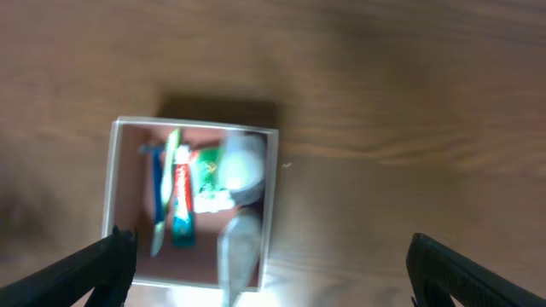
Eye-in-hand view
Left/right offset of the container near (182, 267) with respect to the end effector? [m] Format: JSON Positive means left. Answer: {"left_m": 0.12}
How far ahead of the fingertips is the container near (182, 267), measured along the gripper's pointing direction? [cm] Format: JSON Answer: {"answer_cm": 21}
